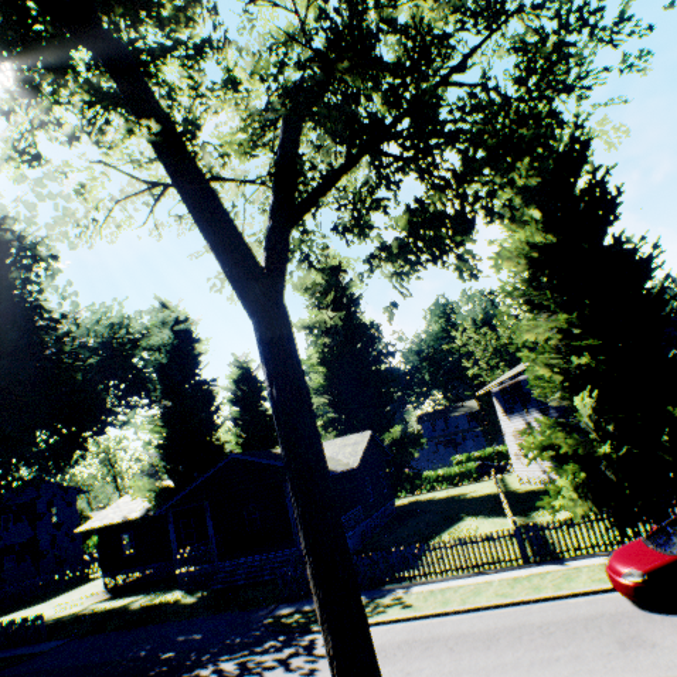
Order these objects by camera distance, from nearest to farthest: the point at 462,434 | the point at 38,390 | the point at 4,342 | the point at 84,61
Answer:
the point at 84,61
the point at 4,342
the point at 38,390
the point at 462,434

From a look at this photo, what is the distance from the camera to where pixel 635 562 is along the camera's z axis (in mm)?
10393

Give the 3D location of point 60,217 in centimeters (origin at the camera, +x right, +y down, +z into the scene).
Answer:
(-1851, -790, 3115)

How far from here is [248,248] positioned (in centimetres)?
482

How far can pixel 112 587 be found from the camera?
31.5 meters

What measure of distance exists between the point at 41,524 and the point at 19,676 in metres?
31.9

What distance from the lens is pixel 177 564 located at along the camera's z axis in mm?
25055

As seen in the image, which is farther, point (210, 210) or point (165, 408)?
point (165, 408)

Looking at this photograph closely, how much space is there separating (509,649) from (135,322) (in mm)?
28435

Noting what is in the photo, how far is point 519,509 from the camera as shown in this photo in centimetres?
2550

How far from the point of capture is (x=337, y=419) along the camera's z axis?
40163 mm

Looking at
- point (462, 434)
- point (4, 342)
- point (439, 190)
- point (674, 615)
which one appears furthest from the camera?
point (462, 434)

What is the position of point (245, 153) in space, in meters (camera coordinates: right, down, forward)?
(-1.88, -3.70, 9.54)

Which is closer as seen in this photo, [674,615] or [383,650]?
[674,615]

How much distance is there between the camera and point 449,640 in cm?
1070

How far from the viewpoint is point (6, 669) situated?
1718 centimetres

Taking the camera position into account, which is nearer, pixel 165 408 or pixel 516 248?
pixel 516 248

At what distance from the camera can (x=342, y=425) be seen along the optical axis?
131 feet

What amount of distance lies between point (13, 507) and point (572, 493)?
153ft

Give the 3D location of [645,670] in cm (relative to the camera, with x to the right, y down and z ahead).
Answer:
(553, 601, 767)

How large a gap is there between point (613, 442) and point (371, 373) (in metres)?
27.8

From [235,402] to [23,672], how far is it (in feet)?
92.3

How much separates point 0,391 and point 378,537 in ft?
74.2
